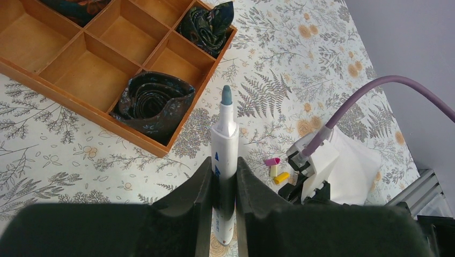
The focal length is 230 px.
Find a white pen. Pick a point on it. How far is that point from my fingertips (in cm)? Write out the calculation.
Where the fingertips would meet: pixel (224, 161), depth ≈ 14.9 cm
White pen: pixel (225, 128), depth ≈ 9.7 cm
Forward = object depth - fingertip depth = 9.7 - 14.9 = -5.2 cm
Right of the fingertips ≈ 0.1 cm
Down from the fingertips ≈ -2.0 cm
Distance = √(forward² + right² + down²) = √((-5.2)² + 0.1² + (-2.0)²) = 5.6 cm
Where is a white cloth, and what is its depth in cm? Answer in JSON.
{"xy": [351, 178], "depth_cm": 47.5}
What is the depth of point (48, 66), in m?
0.268
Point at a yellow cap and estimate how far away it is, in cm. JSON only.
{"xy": [283, 176], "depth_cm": 42.6}
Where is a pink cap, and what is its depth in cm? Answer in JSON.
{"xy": [272, 161], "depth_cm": 40.8}
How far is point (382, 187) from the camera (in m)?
0.564
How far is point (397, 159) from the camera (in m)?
0.624
